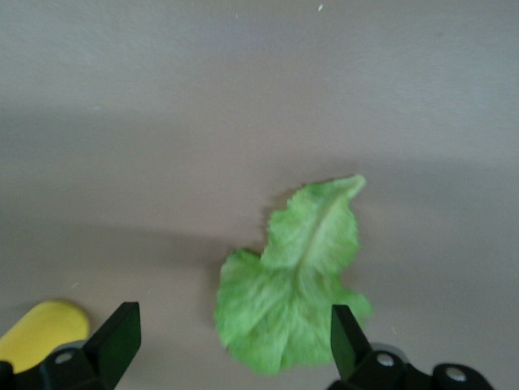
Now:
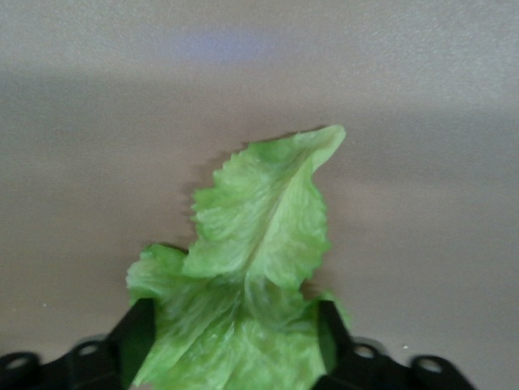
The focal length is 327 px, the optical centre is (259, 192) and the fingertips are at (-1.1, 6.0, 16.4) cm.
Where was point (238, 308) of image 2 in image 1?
[292, 293]
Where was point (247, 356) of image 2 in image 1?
[298, 325]
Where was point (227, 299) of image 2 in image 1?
[286, 285]
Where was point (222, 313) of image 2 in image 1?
[282, 295]
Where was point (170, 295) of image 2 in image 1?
[249, 283]
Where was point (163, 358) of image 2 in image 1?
[243, 325]
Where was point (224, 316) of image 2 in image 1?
[283, 298]
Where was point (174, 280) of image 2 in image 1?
[252, 272]
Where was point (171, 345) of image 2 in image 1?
[248, 318]
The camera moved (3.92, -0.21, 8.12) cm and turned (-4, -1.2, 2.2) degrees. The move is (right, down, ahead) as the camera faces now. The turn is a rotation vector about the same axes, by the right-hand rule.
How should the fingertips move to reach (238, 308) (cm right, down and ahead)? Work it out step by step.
Match in image 1: (292, 293)
Lens distortion: small
Without the rotation = (292, 293) rotated by (4, 1.2, -2.2) degrees = (302, 267)
Parallax in x = 302 - 238 = 64 px
Pixels from centre = 302 - 259 = 43 px
Depth = (focal length · move right - pixels from centre · move ahead) / parallax = (327 · 3.92 - 43 · 8.12) / 64 = (1281.84 - 349.16) / 64 = 932.68 / 64 = 14.6 cm
Right of the camera = (x - centre x) · depth / focal length = (238 - 259) · 14.6 / 327 = -0.9 cm
Down from the camera = (y - centre y) · depth / focal length = (308 - 192) · 14.6 / 327 = 5.2 cm
Offset = (right, down, depth) - fingertips = (-0.9, 5.2, 14.6) - (-1.1, 6.0, 16.4) = (0.2, -0.8, -1.8) cm
Would the fingertips close on that exact spot? maybe
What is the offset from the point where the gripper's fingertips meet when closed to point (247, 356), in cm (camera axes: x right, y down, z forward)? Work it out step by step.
Match in image 1: (298, 325)
Lens distortion: small
Without the rotation = (298, 325) rotated by (4, 1.2, -2.2) degrees = (308, 298)
Parallax in x = 308 - 247 = 61 px
Pixels from centre = 308 - 259 = 49 px
Depth = (focal length · move right - pixels from centre · move ahead) / parallax = (327 · 3.92 - 49 · 8.12) / 61 = (1281.84 - 397.88) / 61 = 883.96 / 61 = 14.5 cm
Right of the camera = (x - centre x) · depth / focal length = (247 - 259) · 14.5 / 327 = -0.5 cm
Down from the camera = (y - centre y) · depth / focal length = (356 - 192) · 14.5 / 327 = 7.3 cm
Offset = (right, down, depth) - fingertips = (-0.5, 7.3, 14.5) - (-1.1, 6.0, 16.4) = (0.6, 1.3, -1.9) cm
Would the fingertips close on that exact spot? maybe
